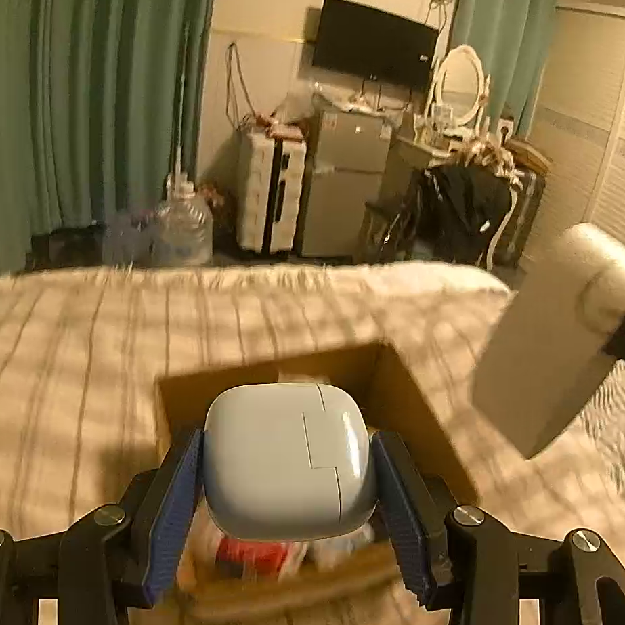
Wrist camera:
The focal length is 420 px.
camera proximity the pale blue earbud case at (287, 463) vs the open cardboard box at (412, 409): pale blue earbud case
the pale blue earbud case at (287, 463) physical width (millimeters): 46
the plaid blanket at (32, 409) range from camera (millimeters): 331
